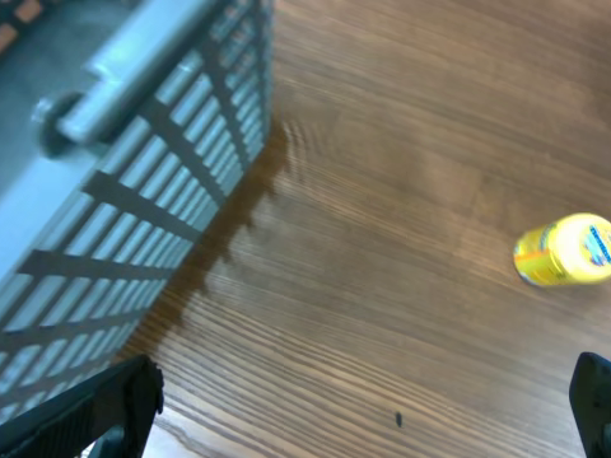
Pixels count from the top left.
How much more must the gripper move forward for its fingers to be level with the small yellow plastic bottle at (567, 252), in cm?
22 centimeters.
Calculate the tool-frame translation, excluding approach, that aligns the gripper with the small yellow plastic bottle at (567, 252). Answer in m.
Right: 0.16 meters and down: 0.09 meters.
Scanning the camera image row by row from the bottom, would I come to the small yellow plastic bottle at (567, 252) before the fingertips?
No.
